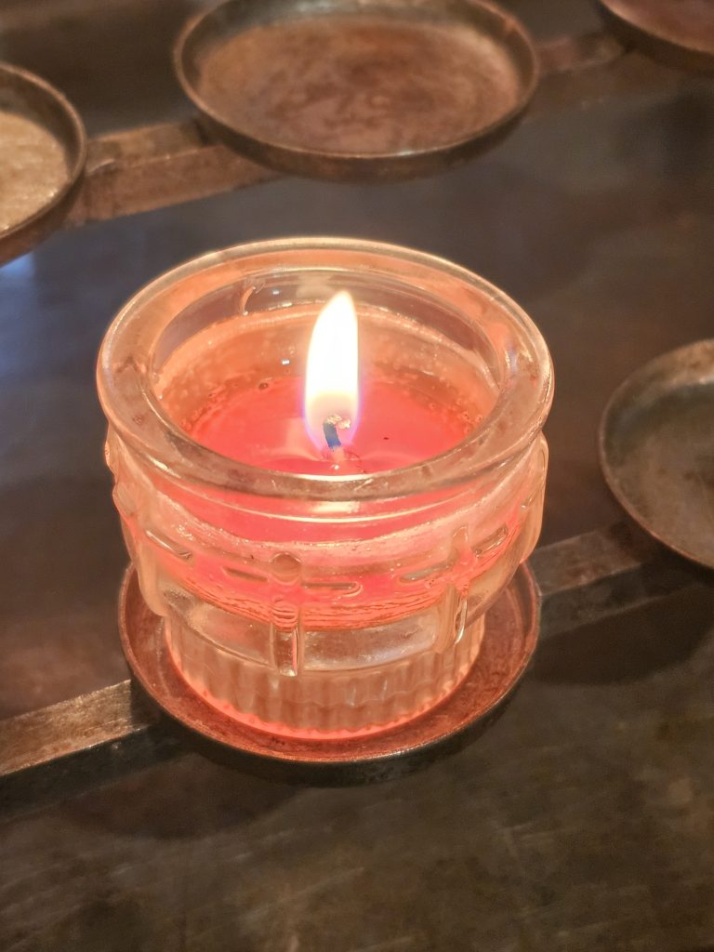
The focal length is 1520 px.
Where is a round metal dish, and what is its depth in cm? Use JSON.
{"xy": [353, 752], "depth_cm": 22.5}
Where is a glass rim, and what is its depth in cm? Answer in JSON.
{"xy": [325, 487], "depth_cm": 19.2}
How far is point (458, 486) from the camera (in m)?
0.20
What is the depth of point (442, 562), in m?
0.21
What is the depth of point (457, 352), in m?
0.23
